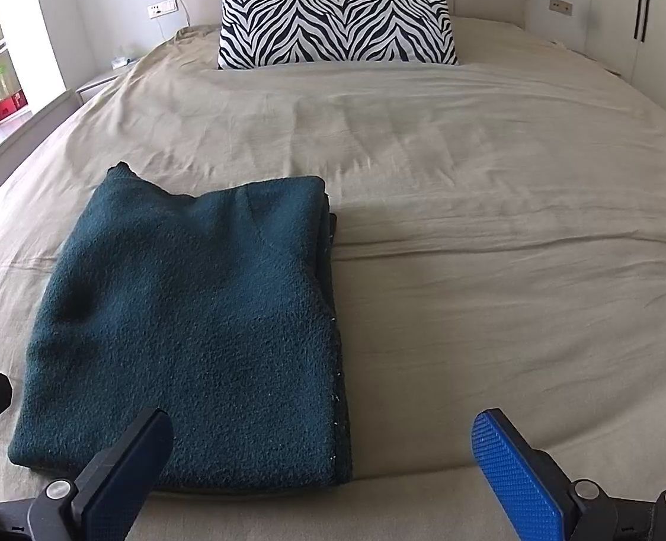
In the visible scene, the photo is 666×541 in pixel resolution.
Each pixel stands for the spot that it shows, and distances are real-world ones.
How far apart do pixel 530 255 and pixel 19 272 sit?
0.500 metres

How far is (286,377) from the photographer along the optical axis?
0.597 feet

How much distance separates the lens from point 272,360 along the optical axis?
0.620 feet

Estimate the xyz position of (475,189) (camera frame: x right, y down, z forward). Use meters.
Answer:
(0.142, -0.084, 0.344)

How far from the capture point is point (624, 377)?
195 mm

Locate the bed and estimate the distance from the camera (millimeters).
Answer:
(509, 256), 277 millimeters

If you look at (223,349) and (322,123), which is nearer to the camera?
(223,349)

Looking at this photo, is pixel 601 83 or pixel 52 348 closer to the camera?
pixel 52 348

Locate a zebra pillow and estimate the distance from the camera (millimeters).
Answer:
(338,23), 702 millimeters

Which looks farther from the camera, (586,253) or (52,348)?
(586,253)

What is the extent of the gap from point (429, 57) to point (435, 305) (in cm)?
70.4

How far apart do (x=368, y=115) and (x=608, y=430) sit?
45.5 centimetres

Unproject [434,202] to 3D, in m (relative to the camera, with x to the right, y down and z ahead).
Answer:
(0.093, -0.064, 0.328)

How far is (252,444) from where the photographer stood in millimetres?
159

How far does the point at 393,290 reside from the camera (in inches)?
10.03

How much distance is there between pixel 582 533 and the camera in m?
0.044

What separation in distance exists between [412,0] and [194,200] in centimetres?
76.3

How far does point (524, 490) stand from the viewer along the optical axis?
0.068m

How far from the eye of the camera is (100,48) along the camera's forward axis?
4.978 feet
